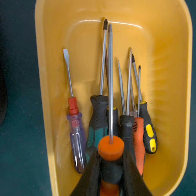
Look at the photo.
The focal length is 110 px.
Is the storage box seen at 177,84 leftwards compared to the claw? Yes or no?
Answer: No
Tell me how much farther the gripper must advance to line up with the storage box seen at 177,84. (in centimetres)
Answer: 6.9 centimetres.
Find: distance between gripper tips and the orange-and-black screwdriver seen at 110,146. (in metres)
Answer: It measures 0.022 metres.
